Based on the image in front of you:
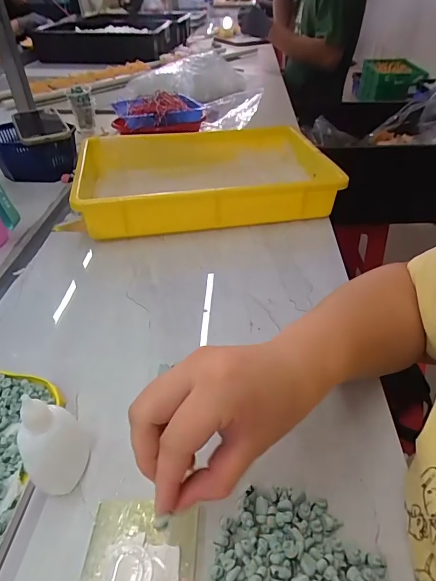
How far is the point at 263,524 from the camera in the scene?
0.824ft

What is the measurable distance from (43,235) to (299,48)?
1.254 m

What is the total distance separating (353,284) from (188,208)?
0.809 ft

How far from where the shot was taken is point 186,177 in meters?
0.695

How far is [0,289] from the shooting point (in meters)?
0.449

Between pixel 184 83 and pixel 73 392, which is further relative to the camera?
pixel 184 83

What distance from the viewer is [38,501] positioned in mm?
264

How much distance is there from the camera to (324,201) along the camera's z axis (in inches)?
21.12

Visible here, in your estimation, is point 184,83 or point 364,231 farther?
point 364,231

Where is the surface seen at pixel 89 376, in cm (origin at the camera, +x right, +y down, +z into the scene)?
(-11.8, 7.9, 35.4)

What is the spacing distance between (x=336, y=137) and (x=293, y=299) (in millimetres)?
981

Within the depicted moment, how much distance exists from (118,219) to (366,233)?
968 mm

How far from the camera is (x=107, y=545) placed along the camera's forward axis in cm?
24.5

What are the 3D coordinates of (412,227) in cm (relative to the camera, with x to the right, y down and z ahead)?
(61.3, -19.7, 120.6)

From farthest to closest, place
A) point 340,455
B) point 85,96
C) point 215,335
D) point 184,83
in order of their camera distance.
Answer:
point 184,83, point 85,96, point 215,335, point 340,455

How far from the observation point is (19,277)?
1.525 feet

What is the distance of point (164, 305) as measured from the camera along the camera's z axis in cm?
42.3

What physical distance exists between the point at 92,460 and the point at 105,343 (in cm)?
12.7

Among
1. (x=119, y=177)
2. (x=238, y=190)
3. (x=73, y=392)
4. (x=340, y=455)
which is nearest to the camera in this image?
(x=340, y=455)

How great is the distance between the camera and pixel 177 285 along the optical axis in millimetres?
448

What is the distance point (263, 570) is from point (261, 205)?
1.342 ft

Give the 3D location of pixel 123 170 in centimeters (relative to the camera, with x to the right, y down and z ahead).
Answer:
(-16.2, -20.8, 66.2)
